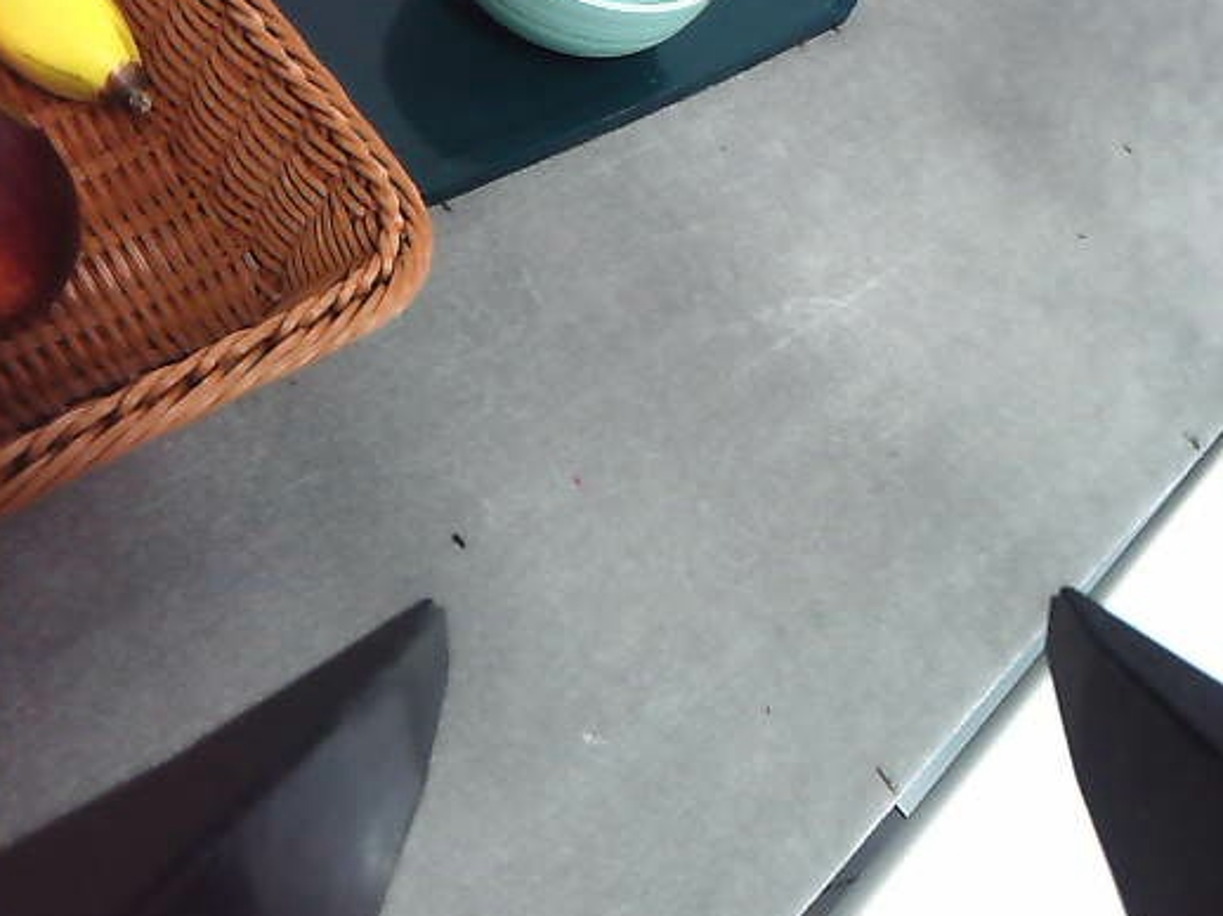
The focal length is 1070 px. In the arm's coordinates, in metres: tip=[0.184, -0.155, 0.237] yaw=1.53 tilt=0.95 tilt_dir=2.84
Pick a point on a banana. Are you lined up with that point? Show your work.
Banana: pixel (50, 17)
Where the gripper would land, going straight down: (501, 861)
Offset right in the image ~ -0.158 m
Offset up in the image ~ 0.204 m
Image right, in the arm's axes = (cos(yaw), sin(yaw)) = (cos(1.53), sin(1.53)) = (0.041, 0.999)
Image up, in the arm's axes = (-sin(yaw), cos(yaw)) = (-0.999, 0.041)
Move = offset right * image right + offset up * image up = -0.158 * (0.041, 0.999) + 0.204 * (-0.999, 0.041) = (-0.210, -0.149) m
New position = tip + move = (0.184, -0.155) + (-0.210, -0.149) = (-0.026, -0.304) m
Length of the move = sqrt((-0.210)**2 + (-0.149)**2) = 0.257 m
Lined up (within 0.02 m)? 0.257 >= 0.02, so no
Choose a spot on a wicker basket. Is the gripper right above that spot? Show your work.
Wicker basket: pixel (253, 225)
Where the gripper would land, going straight down: (501, 861)
Offset right in the image ~ -0.100 m
Offset up in the image ~ 0.173 m
Image right, in the arm's axes = (cos(yaw), sin(yaw)) = (cos(1.53), sin(1.53)) = (0.041, 0.999)
Image up, in the arm's axes = (-sin(yaw), cos(yaw)) = (-0.999, 0.041)
Move = offset right * image right + offset up * image up = -0.100 * (0.041, 0.999) + 0.173 * (-0.999, 0.041) = (-0.177, -0.093) m
New position = tip + move = (0.184, -0.155) + (-0.177, -0.093) = (0.007, -0.248) m
Length of the move = sqrt((-0.177)**2 + (-0.093)**2) = 0.200 m
Lined up (within 0.02 m)? 0.200 >= 0.02, so no
